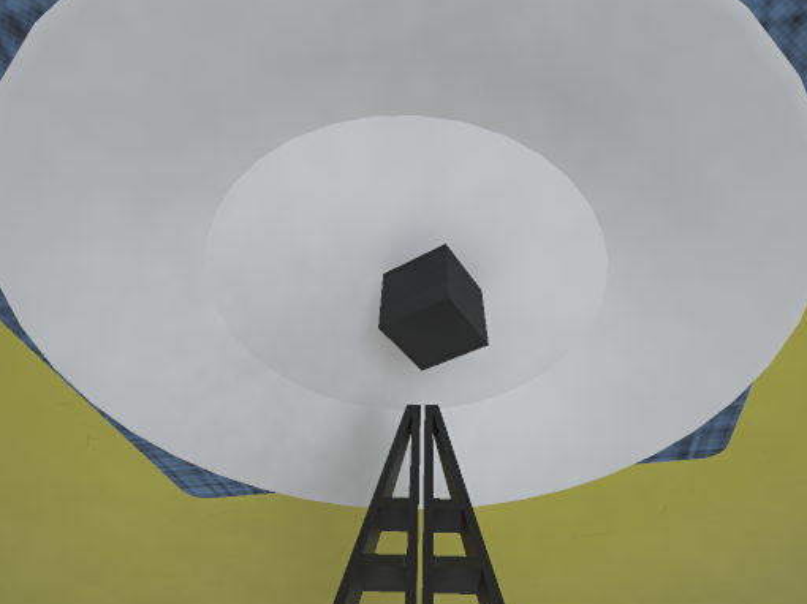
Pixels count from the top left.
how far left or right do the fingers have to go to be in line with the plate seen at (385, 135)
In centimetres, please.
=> 1.0 to the left
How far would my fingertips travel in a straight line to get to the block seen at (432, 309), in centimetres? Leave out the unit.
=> 2.6
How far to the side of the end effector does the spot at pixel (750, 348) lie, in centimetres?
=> 9.6 to the right
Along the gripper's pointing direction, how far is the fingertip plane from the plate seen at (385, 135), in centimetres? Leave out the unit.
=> 4.0
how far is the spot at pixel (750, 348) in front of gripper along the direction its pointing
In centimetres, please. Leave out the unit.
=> 2.7
